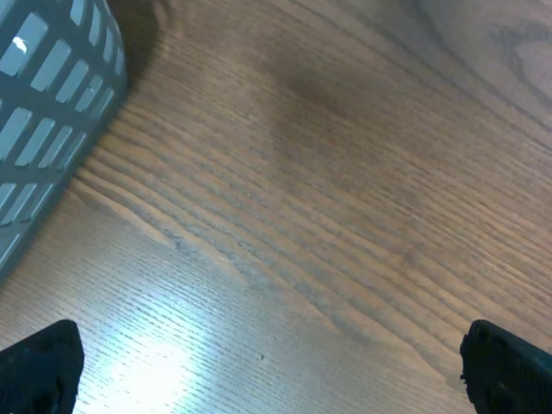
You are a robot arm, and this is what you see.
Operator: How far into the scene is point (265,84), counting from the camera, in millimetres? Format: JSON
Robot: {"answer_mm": 293}
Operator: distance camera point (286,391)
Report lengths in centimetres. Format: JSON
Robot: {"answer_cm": 28.8}
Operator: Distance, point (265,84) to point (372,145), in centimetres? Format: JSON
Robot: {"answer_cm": 9.2}
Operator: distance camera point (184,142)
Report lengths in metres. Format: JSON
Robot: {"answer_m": 0.290}
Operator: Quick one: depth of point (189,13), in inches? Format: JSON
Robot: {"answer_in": 11.5}
